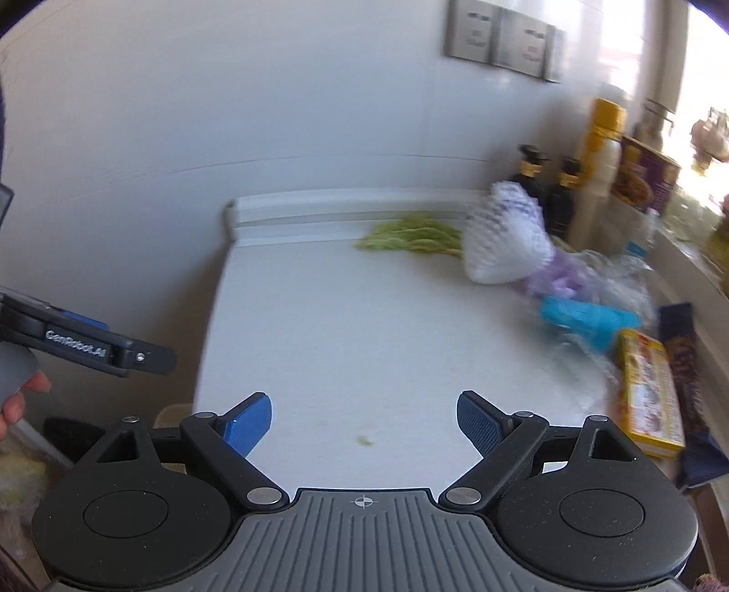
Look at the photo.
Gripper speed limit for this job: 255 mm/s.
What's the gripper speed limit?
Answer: 255 mm/s
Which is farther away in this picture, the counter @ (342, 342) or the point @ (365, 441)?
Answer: counter
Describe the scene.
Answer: A black gripper is held over a mostly clear white counter, with part of another black device and some fingertips at the left edge. Leafy greens lie at the back, near a white patterned bag or roll. Bottles, plastic packaging and other packets are crowded along the right side.
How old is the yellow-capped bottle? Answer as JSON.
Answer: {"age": null, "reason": "cannot be told from a photo"}
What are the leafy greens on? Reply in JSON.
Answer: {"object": "leafy greens", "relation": "on", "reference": "white counter"}
